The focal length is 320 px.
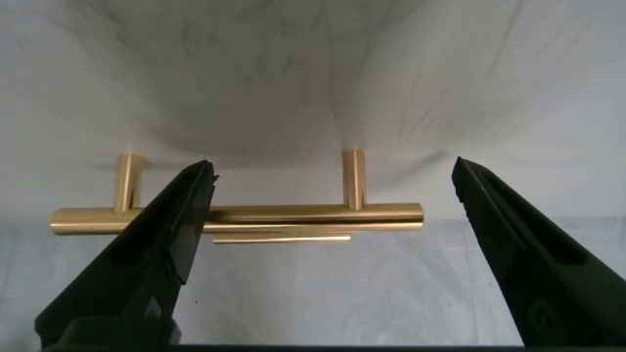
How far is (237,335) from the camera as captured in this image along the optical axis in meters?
0.512

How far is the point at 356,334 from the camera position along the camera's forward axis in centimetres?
50.9

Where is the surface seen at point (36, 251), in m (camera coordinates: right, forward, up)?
(-0.482, 0.559, -0.135)

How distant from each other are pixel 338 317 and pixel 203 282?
0.750 feet

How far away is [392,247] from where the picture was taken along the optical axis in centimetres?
53.6

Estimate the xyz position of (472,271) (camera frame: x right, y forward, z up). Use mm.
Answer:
(268, 529, -160)

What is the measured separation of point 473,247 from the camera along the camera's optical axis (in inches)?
21.12

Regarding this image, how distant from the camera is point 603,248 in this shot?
1.738 ft

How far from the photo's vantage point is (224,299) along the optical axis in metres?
0.523

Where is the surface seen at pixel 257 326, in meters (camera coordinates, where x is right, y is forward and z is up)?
(-0.086, 0.514, -0.243)

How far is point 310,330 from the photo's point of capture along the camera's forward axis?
511 mm

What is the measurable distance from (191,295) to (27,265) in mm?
301

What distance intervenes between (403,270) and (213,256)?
0.317m

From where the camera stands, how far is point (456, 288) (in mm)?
524

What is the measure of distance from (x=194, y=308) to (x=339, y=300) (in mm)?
238

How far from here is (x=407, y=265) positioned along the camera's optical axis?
1.737 ft

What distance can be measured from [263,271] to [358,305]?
6.48 inches

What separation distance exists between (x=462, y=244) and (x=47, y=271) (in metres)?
0.713
